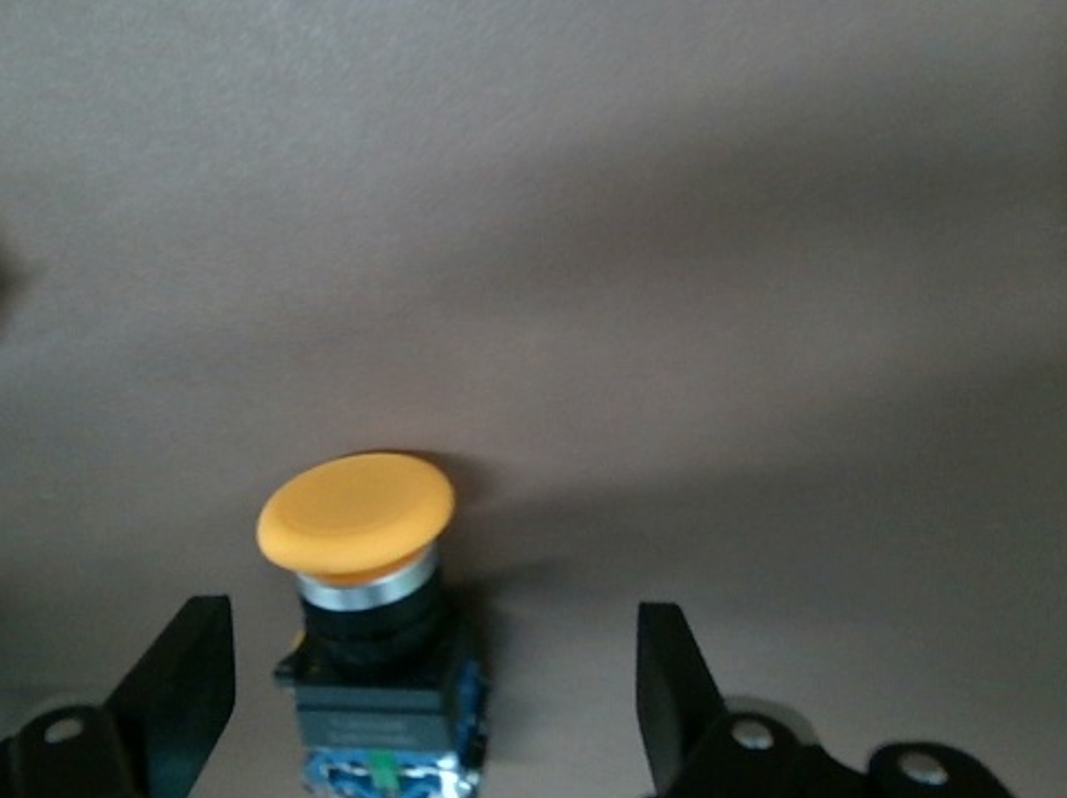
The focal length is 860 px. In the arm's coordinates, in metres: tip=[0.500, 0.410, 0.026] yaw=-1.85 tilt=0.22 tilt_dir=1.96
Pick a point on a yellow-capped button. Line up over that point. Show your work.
Yellow-capped button: at (364, 619)
Going straight down, the gripper lands at: (451, 610)
Gap right in the picture ≈ -0.013 m
Gap up in the picture ≈ 0.006 m
Picture right, in the arm's axes = (cos(yaw), sin(yaw)) = (cos(-1.85), sin(-1.85)) = (-0.276, -0.961)
Picture up, in the arm's axes = (-sin(yaw), cos(yaw)) = (0.961, -0.276)
Move = gap right × picture right + gap up × picture up = -0.013 × (-0.276, -0.961) + 0.006 × (0.961, -0.276) = (0.009, 0.011) m
New position = tip + move = (0.500, 0.410) + (0.009, 0.011) = (0.509, 0.421) m
Distance to move = √(0.009² + 0.011²) = 0.014 m
Lined up already (within 0.02 m)? 0.014 < 0.02, so yes
